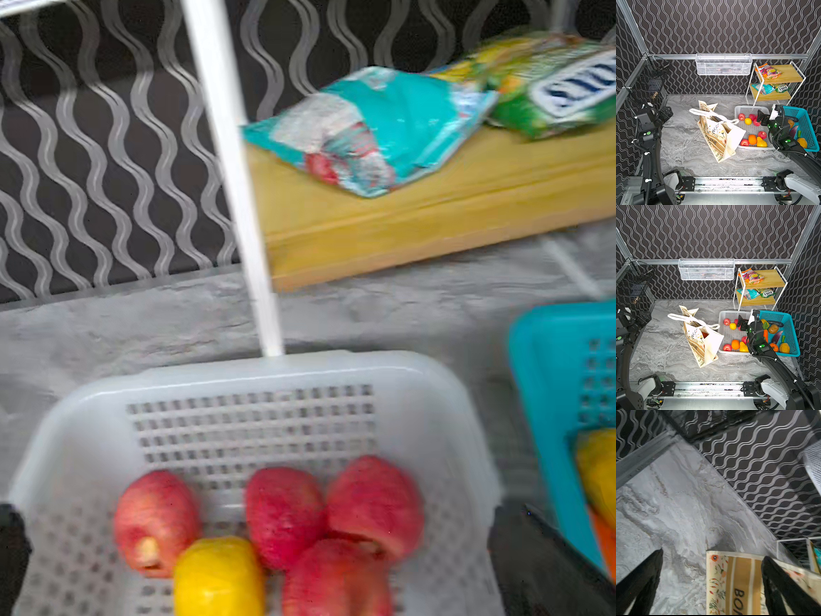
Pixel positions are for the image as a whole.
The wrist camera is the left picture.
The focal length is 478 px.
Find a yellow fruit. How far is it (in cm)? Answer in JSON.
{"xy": [219, 592], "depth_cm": 26.3}
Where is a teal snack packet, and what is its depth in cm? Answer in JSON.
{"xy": [375, 132], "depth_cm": 31.2}
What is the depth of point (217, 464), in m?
0.331
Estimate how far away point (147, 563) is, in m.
0.295
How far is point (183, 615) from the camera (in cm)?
26.9
